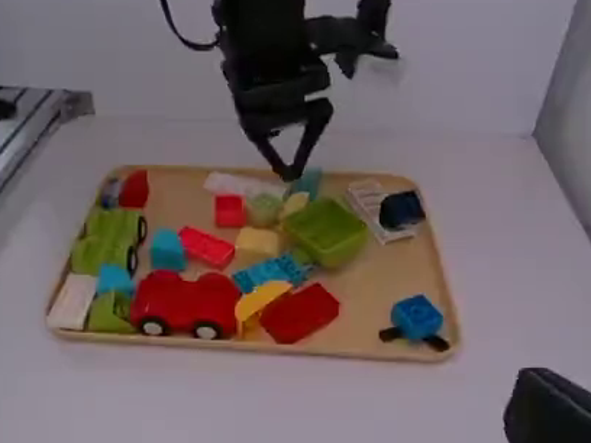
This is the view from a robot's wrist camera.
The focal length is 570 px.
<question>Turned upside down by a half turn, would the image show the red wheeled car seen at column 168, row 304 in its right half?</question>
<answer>Yes.</answer>
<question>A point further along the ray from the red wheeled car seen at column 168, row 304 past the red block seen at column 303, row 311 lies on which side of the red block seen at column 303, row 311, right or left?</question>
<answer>Right.</answer>
